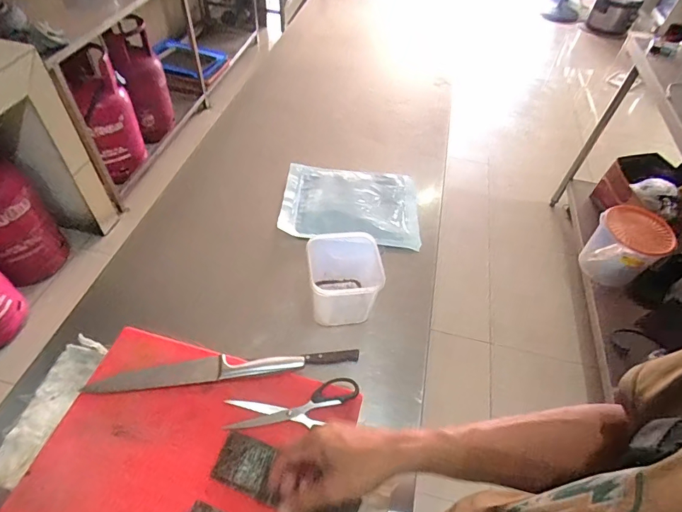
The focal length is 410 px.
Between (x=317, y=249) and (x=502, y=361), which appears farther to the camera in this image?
(x=502, y=361)

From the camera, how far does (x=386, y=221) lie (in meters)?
0.848

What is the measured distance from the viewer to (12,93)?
1.290m

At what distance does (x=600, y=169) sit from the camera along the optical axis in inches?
86.40

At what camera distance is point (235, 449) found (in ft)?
1.801

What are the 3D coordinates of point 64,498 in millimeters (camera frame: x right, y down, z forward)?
(-330, 290, 492)

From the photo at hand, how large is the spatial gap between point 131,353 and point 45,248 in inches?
50.10

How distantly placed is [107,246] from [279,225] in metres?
1.345

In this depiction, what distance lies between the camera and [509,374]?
64.80 inches

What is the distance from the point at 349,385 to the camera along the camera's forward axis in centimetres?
62.0

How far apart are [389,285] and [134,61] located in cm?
198.3

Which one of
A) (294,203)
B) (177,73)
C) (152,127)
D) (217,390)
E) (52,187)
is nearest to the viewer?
(217,390)

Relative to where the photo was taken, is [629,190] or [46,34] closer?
[46,34]

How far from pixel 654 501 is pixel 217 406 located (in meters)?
0.500

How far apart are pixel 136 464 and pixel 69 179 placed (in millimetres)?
1404

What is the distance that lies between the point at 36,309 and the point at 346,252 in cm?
140.4

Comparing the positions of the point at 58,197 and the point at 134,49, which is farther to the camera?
the point at 134,49

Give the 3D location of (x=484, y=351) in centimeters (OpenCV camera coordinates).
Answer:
(57.4, 38.2, 164.4)

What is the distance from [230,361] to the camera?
61.7cm

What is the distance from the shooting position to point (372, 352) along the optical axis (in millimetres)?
681

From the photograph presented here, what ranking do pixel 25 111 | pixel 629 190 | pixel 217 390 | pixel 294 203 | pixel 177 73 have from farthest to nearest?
pixel 177 73 → pixel 629 190 → pixel 25 111 → pixel 294 203 → pixel 217 390

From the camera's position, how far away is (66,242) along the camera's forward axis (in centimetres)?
168.6

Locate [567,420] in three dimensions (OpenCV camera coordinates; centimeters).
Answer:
(23.0, 16.7, 41.9)
